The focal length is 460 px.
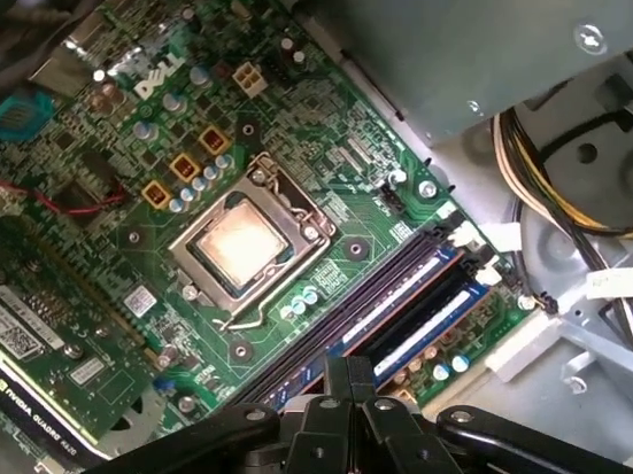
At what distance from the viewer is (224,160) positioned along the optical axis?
0.205 m

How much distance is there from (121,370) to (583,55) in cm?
18.9

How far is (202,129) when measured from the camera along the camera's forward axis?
212 mm

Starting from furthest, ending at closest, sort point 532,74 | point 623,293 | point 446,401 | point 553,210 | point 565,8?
1. point 446,401
2. point 553,210
3. point 623,293
4. point 532,74
5. point 565,8

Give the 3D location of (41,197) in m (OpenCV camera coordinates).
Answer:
(-0.131, -0.019, 0.215)

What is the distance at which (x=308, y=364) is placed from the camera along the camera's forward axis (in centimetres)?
20.4

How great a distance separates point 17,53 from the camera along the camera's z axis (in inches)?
5.99

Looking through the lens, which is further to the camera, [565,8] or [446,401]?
[446,401]

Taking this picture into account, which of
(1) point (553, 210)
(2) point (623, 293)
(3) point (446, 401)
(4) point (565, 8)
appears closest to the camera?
(4) point (565, 8)

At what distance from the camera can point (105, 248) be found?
216 millimetres

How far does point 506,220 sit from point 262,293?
123 mm

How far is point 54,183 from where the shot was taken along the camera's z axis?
0.214 metres

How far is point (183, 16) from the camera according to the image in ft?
0.651

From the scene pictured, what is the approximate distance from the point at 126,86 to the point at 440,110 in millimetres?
142

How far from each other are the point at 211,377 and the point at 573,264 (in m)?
0.189

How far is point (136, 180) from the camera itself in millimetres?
214

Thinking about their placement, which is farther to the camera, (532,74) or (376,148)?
(376,148)

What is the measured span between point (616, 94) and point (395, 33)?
0.133m

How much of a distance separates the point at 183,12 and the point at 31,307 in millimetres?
142

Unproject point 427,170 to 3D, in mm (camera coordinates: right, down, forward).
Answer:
(52, -31, 213)

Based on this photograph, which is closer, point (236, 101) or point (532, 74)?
point (532, 74)

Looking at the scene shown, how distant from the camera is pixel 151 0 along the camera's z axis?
20.7 centimetres

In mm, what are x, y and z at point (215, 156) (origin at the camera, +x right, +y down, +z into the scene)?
(-47, -37, 211)
